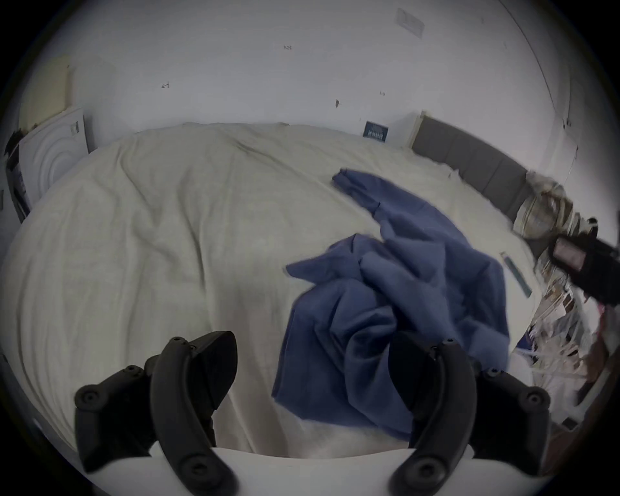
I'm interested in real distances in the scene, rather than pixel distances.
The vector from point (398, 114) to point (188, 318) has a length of 1.42 m.
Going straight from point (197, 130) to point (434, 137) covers 1.24 m.
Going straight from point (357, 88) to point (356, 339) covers 1.21 m.
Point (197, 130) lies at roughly 0.53 m from the camera.
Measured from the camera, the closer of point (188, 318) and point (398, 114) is point (188, 318).
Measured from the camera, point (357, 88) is 0.78 m away.
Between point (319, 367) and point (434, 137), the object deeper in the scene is point (434, 137).
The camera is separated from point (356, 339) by 0.13 m.
